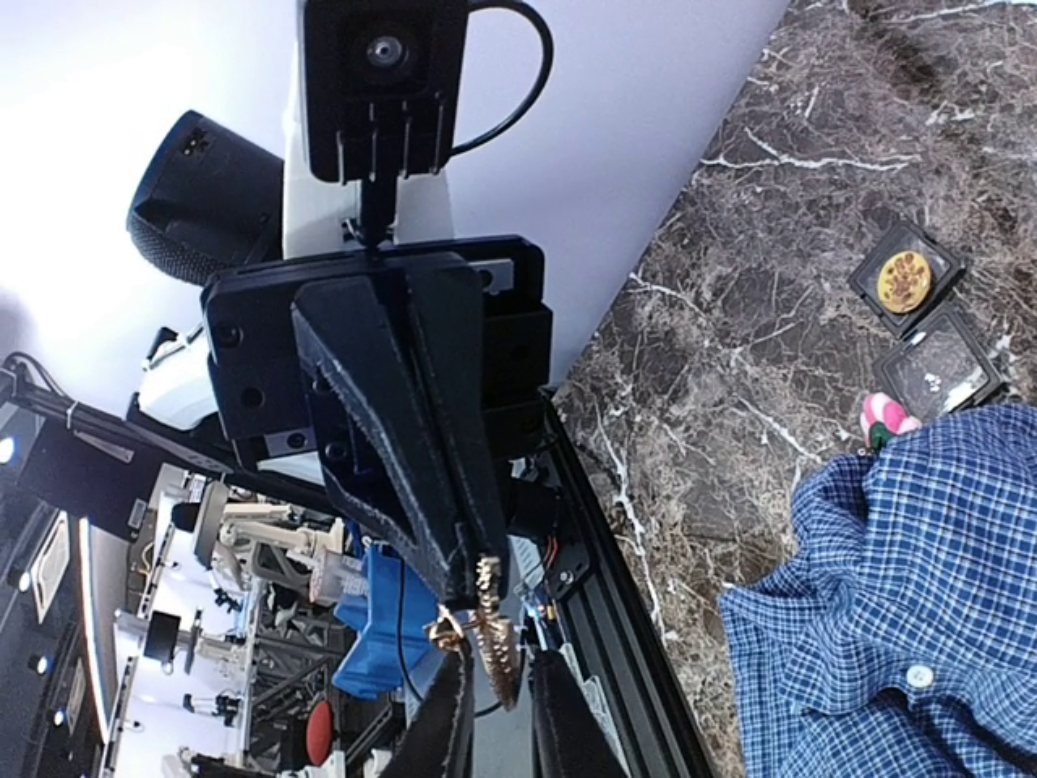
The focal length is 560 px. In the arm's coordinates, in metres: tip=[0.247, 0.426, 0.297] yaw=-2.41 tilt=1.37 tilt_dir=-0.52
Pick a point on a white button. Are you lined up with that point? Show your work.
White button: at (919, 676)
Spot straight below the gripper: (900, 683)
Offset right in the picture ≈ 0.009 m
Offset up in the picture ≈ 0.000 m
Picture right, in the arm's axes = (cos(yaw), sin(yaw)) = (cos(-2.41), sin(-2.41)) = (-0.744, -0.668)
Picture up, in the arm's axes = (-sin(yaw), cos(yaw)) = (0.668, -0.744)
Move = offset right × picture right + offset up × picture up = 0.009 × (-0.744, -0.668) + 0.000 × (0.668, -0.744) = (-0.007, -0.006) m
Goal = tip + move = (0.247, 0.426) + (-0.007, -0.006) = (0.240, 0.420) m
Distance to move = √((-0.007)² + (-0.006)²) = 0.009 m
Lined up (within 0.02 m)? 0.009 < 0.02, so yes
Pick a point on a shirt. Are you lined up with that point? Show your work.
Shirt: at (913, 584)
Spot straight below the gripper: (900, 683)
Offset right in the picture ≈ 0.033 m
Offset up in the picture ≈ 0.027 m
Picture right, in the arm's axes = (cos(yaw), sin(yaw)) = (cos(-2.41), sin(-2.41)) = (-0.744, -0.668)
Picture up, in the arm's axes = (-sin(yaw), cos(yaw)) = (0.668, -0.744)
Move = offset right × picture right + offset up × picture up = 0.033 × (-0.744, -0.668) + 0.027 × (0.668, -0.744) = (-0.007, -0.042) m
Goal = tip + move = (0.247, 0.426) + (-0.007, -0.042) = (0.240, 0.384) m
Distance to move = √((-0.007)² + (-0.042)²) = 0.043 m
Lined up (within 0.02 m)? 0.043 ≥ 0.02, so no
